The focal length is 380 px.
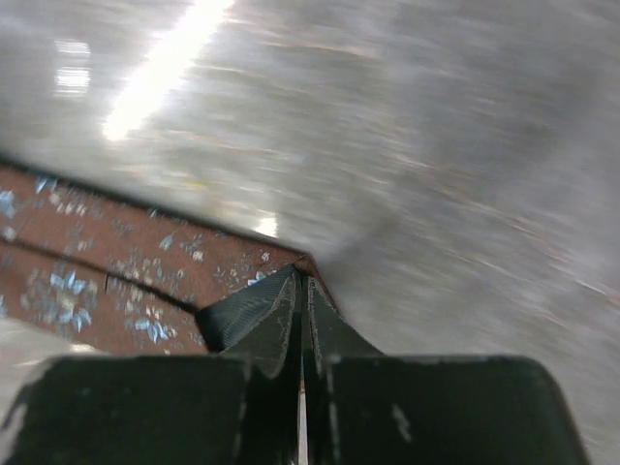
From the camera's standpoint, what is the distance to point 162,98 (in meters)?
0.128

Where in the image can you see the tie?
(117, 263)

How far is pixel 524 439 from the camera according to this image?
30 mm

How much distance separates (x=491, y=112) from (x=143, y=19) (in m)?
0.115

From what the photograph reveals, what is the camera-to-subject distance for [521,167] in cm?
12.8

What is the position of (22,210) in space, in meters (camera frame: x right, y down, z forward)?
(-0.111, -0.009, 0.146)

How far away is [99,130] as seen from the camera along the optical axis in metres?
0.134

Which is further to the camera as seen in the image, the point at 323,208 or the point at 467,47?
the point at 323,208

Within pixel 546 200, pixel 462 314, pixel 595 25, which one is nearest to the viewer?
pixel 595 25

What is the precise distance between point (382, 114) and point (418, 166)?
0.072 feet

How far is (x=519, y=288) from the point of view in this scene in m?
0.146

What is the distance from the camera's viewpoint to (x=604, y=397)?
163mm

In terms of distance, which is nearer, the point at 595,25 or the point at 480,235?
the point at 595,25

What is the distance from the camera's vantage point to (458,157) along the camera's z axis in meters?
0.128

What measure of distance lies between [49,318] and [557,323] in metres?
0.211

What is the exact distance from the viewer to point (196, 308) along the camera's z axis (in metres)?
0.154

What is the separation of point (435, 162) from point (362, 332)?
75 mm

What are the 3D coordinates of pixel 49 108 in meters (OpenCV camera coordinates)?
(-0.091, -0.044, 0.133)
